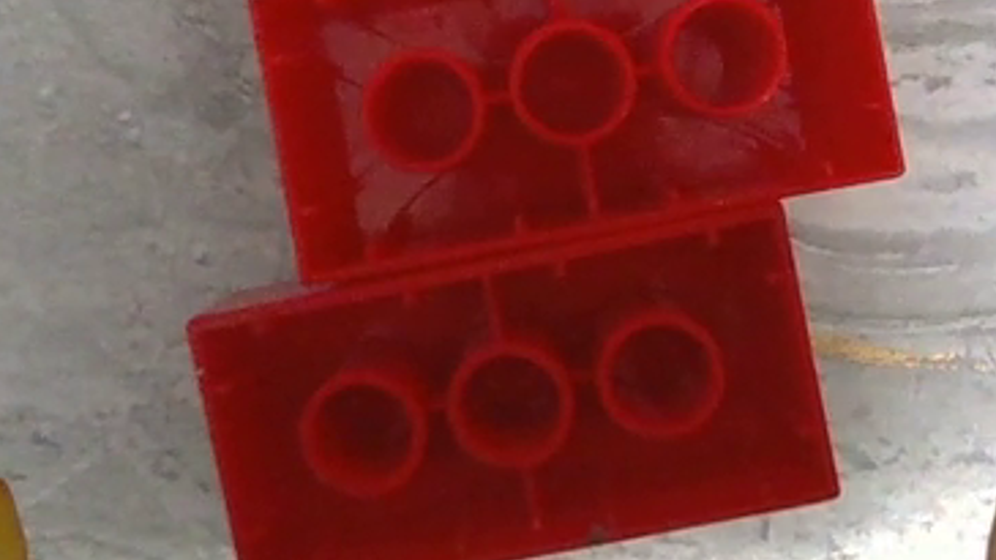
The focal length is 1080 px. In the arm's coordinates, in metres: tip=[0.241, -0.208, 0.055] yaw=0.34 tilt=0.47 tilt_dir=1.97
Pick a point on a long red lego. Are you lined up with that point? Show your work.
Long red lego: at (609, 389)
Spot straight below the gripper: (506, 464)
Gap right in the picture ≈ 0.012 m
Gap up in the picture ≈ 0.009 m
Picture right, in the arm's axes = (cos(yaw), sin(yaw)) = (cos(0.34), sin(0.34)) = (0.943, 0.333)
Picture up, in the arm's axes = (-sin(yaw), cos(yaw)) = (-0.333, 0.943)
Move = gap right × picture right + gap up × picture up = 0.012 × (0.943, 0.333) + 0.009 × (-0.333, 0.943) = (0.008, 0.012) m
Target = tip + move = (0.241, -0.208) + (0.008, 0.012) = (0.249, -0.196) m
Length of the move = √(0.008² + 0.012²) = 0.014 m
Lined up (within 0.02 m)? 0.014 < 0.02, so yes
